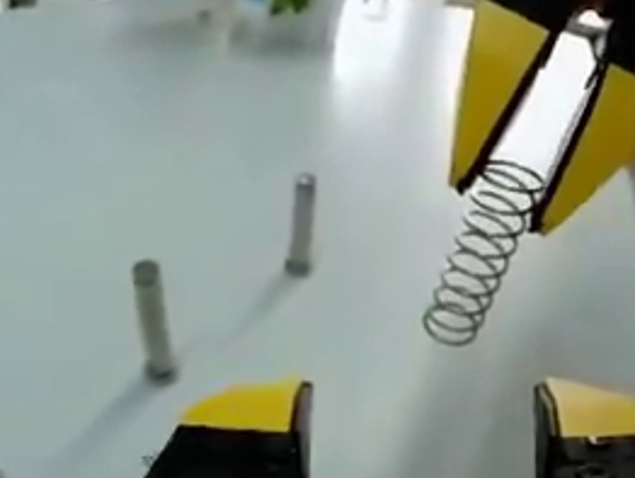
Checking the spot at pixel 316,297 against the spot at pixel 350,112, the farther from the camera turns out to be the spot at pixel 350,112.
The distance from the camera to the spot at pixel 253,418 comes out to ten centimetres.
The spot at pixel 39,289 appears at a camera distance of twenty-six centimetres.
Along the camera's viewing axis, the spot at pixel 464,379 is twenty-three centimetres out.
